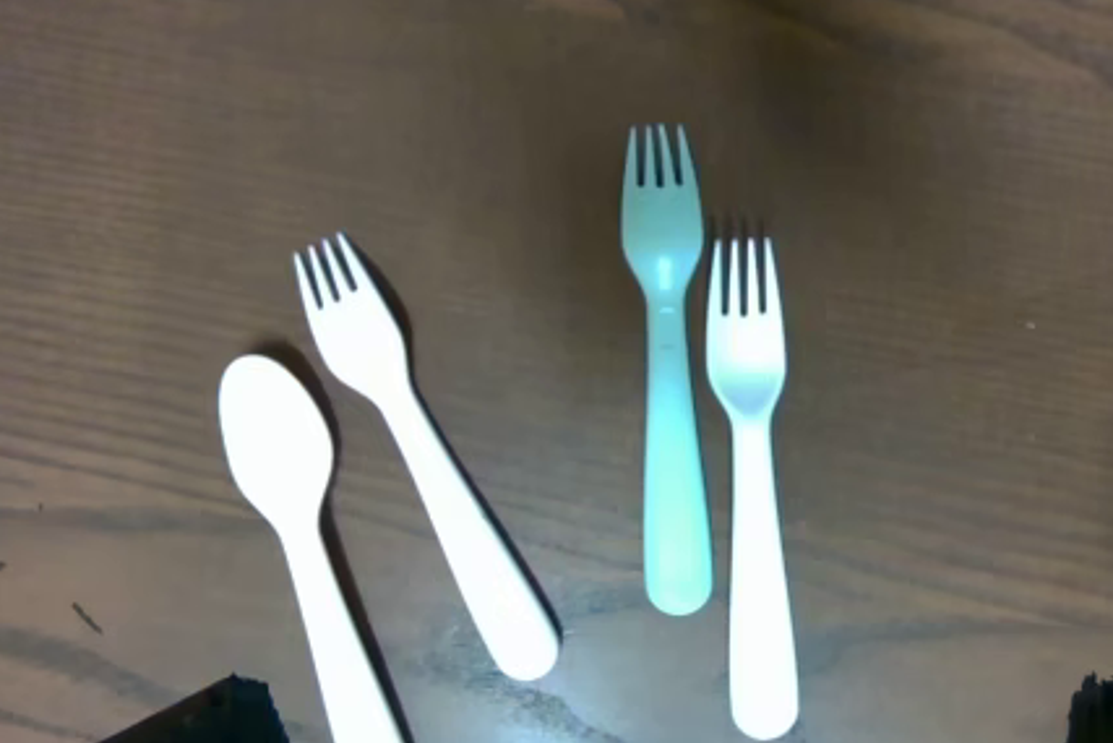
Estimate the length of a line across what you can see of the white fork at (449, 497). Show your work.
True span ≈ 15.8 cm
Edges: (308, 248), (546, 668)
Span in pixels = √((546 - 308)² + (668 - 248)²) = 483 px
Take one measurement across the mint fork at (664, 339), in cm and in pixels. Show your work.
True span ≈ 16.0 cm
Edges: (659, 126), (671, 613)
Span in pixels = √((671 - 659)² + (613 - 126)²) = 487 px
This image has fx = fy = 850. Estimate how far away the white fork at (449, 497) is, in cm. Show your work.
Depth = focal length · true span / span in pixels = 850 · 15.8 / 483 = 27.8 cm
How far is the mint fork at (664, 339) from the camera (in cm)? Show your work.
Depth = focal length · true span / span in pixels = 850 · 16.0 / 487 = 27.9 cm
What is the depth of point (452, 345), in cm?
27.9
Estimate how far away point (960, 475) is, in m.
0.282
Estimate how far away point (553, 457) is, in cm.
28.0
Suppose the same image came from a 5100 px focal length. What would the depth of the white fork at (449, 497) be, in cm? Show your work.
Depth = focal length · true span / span in pixels = 5100 · 15.8 / 483 = 166.8 cm
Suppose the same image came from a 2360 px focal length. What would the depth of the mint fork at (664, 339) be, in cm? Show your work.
Depth = focal length · true span / span in pixels = 2360 · 16.0 / 487 = 77.5 cm
